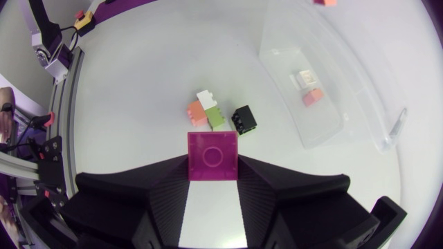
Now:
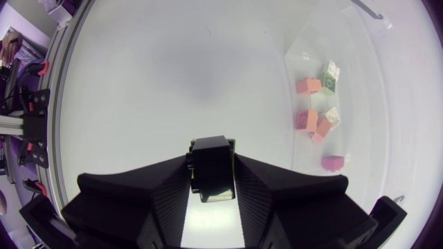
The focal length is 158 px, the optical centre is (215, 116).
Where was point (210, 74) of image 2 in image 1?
[206, 88]
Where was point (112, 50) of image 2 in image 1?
[116, 92]
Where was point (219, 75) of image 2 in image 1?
[214, 87]
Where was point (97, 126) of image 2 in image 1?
[118, 160]
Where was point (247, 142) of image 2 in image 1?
[256, 130]
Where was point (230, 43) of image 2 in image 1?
[214, 61]
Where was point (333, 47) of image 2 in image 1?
[295, 37]
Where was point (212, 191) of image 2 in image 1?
moved
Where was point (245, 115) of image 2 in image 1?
hidden
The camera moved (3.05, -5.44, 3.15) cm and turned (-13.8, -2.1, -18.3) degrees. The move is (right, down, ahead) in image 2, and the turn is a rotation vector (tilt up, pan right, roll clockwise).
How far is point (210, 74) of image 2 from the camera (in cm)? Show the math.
Match in image 1: (206, 88)
Lens distortion: small
With the camera's turn undone = (206, 88) rotated by (13.8, 2.1, 18.3) degrees = (228, 46)
Parallax in y = 46 - 74 = -28 px
Pixels from centre = 46 - 116 = -70 px
Depth = (focal length × move down - pixels from centre × move ahead) / parallax = (158 × (-5.44) - (-70) × 3.15) / (-28) = (-859.52 - (-220.5)) / (-28) = -639.02 / (-28) = 22.8 cm
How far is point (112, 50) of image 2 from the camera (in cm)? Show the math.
Match in image 1: (116, 92)
Lens distortion: too large to triangulate
Estimated depth ≈ 23.0 cm
